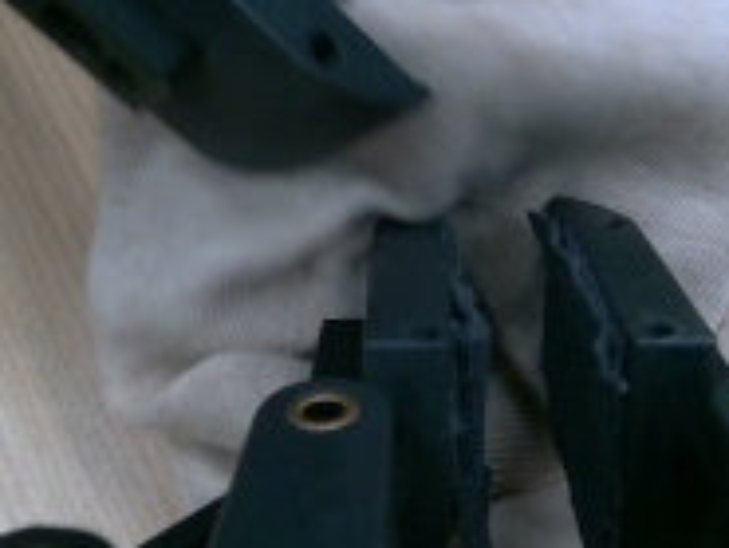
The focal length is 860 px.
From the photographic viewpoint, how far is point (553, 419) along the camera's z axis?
89 millimetres

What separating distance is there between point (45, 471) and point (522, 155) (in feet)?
0.243

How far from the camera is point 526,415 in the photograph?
95 millimetres

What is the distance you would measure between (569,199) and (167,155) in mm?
40

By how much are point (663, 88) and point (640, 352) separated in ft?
0.088

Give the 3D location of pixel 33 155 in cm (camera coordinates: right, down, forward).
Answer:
(-4.9, -1.8, 13.0)

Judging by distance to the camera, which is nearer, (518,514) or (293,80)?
(293,80)

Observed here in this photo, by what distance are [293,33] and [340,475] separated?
0.036 metres

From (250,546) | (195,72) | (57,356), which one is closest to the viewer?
(250,546)

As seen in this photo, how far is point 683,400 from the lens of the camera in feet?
0.224

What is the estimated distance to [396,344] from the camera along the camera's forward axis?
0.218 ft

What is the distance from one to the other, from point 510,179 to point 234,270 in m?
0.028

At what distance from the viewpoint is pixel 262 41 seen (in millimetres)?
70

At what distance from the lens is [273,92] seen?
0.075 meters

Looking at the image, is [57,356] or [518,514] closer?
[518,514]

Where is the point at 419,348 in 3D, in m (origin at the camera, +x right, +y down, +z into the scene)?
(0.004, 0.006, 0.066)

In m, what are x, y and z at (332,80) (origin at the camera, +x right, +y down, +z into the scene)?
(-0.003, -0.016, 0.072)

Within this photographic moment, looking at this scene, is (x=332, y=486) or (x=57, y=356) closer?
(x=332, y=486)

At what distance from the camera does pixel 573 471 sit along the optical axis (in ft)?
0.272

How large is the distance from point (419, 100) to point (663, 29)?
0.024 meters

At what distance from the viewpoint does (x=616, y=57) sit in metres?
0.077

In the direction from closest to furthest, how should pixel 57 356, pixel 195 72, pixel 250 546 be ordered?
pixel 250 546 → pixel 195 72 → pixel 57 356

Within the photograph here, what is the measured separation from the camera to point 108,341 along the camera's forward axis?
9.2cm
